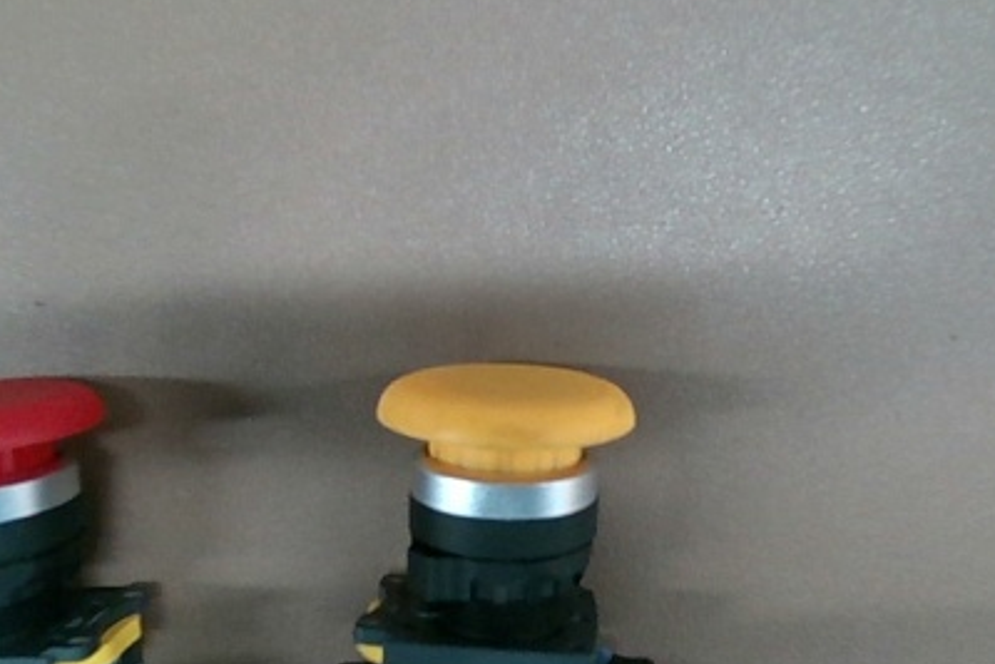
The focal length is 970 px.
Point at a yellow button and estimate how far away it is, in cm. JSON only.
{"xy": [491, 419], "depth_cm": 13.7}
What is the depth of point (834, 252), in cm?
16.2
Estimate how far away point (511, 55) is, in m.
0.160
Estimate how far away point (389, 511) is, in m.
0.169
